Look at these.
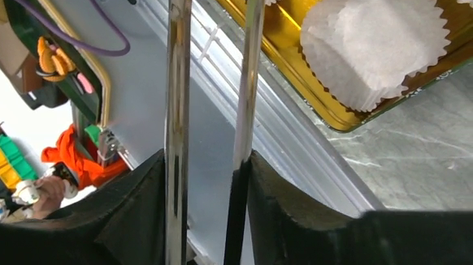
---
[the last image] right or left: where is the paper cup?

Right

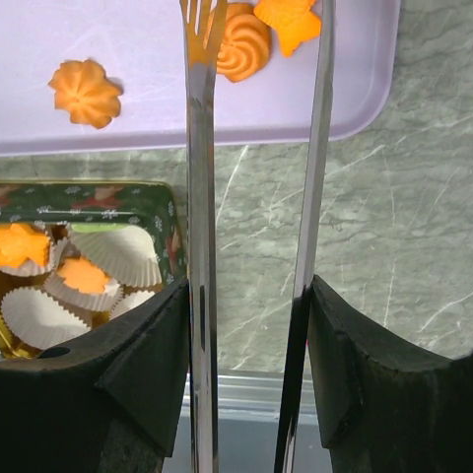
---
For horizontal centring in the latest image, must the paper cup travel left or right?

Right

